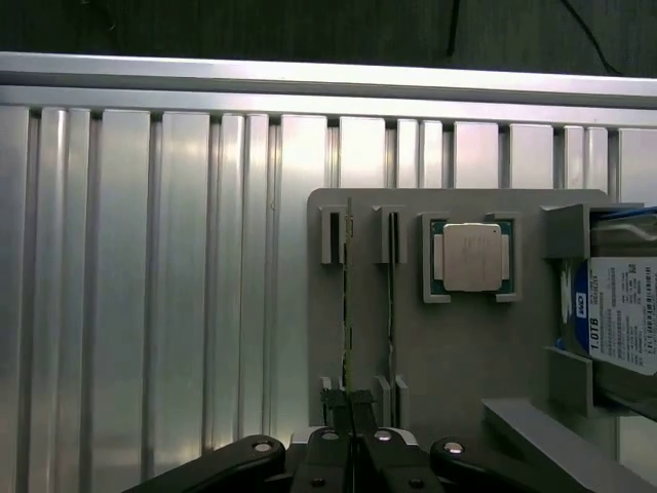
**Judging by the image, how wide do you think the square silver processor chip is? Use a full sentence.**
The width of the square silver processor chip is 38 mm.

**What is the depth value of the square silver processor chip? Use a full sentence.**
From where the picture was taken, the square silver processor chip is about 255 mm away.

